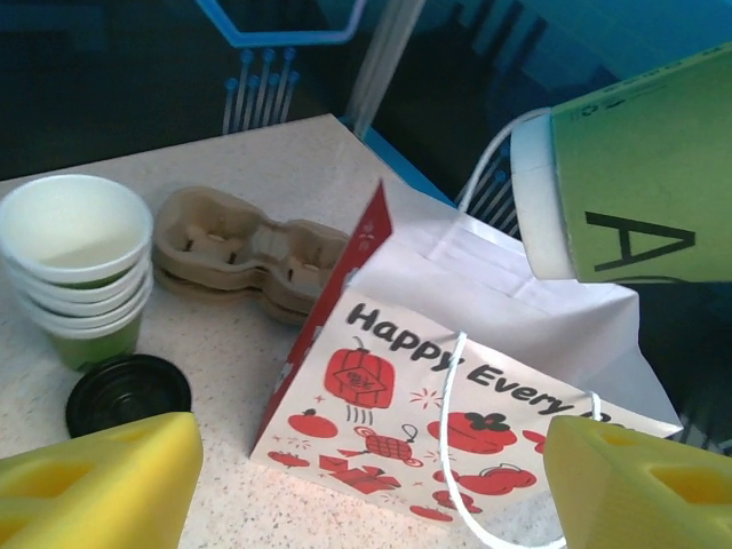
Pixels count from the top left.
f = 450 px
farther from camera (the point at (x=422, y=249) vs the point at (x=275, y=233)) ... point at (x=275, y=233)
the point at (x=343, y=201) rearward offset from the point at (x=30, y=371) (cm) ... 29.4
camera range to the point at (x=698, y=191) (cm) ... 11.9
the point at (x=87, y=485) or the point at (x=588, y=61) nearer camera ... point at (x=87, y=485)
